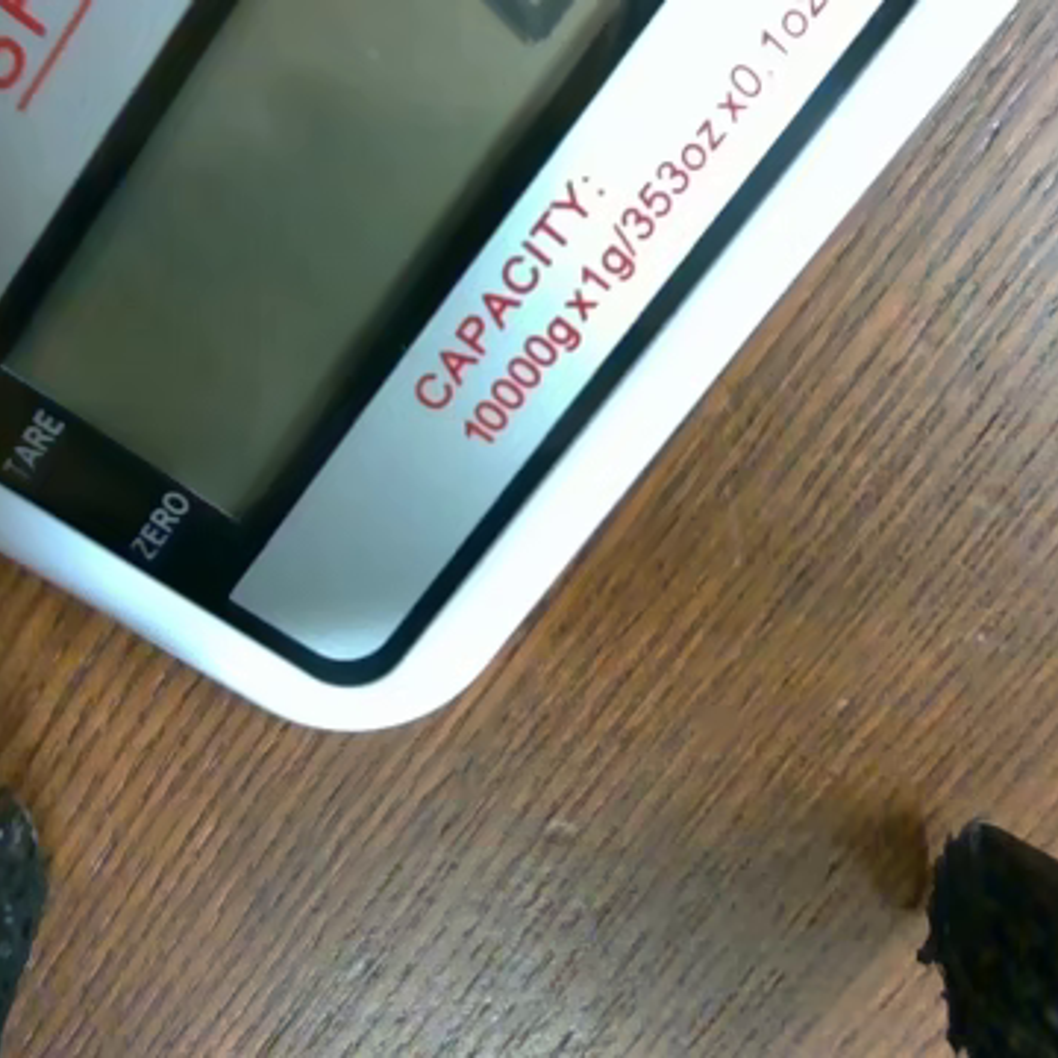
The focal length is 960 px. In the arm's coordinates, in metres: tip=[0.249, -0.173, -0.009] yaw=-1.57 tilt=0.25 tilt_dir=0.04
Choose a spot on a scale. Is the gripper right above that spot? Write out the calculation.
Scale: pixel (263, 289)
Going straight down, the gripper lands at: (496, 846)
Offset right in the picture ≈ -0.017 m
Offset up in the picture ≈ 0.055 m
Picture right, in the arm's axes = (cos(yaw), sin(yaw)) = (cos(-1.57), sin(-1.57)) = (0.001, -1.000)
Picture up, in the arm's axes = (-sin(yaw), cos(yaw)) = (1.000, 0.001)
Move = offset right * picture right + offset up * picture up = -0.017 * (0.001, -1.000) + 0.055 * (1.000, 0.001) = (0.055, 0.017) m
Goal = tip + move = (0.249, -0.173) + (0.055, 0.017) = (0.304, -0.156) m
Length of the move = sqrt(0.055^2 + 0.017^2) = 0.058 m
Lined up (within 0.02 m)? 0.058 >= 0.02, so no
